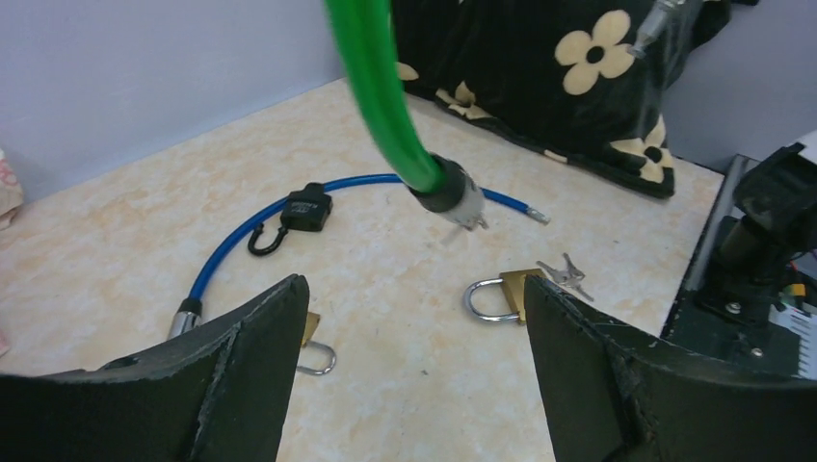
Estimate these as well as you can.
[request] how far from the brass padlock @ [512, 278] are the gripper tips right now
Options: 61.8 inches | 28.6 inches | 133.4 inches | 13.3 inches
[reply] 13.3 inches
